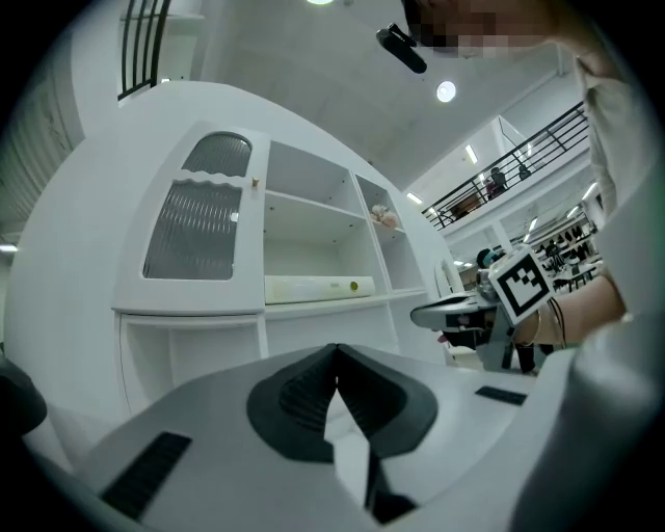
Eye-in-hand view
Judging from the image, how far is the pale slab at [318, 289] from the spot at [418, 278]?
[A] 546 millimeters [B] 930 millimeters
[A] 546 millimeters

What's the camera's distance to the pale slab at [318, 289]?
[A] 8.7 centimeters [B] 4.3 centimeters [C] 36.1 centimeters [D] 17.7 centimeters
[C] 36.1 centimeters

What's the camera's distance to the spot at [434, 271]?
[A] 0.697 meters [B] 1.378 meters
[B] 1.378 meters

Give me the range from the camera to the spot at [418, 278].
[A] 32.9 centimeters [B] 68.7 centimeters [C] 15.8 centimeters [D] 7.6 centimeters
[B] 68.7 centimeters

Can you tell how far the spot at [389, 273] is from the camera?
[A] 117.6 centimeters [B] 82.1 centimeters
[B] 82.1 centimeters

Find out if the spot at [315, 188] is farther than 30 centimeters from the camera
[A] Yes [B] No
[A] Yes

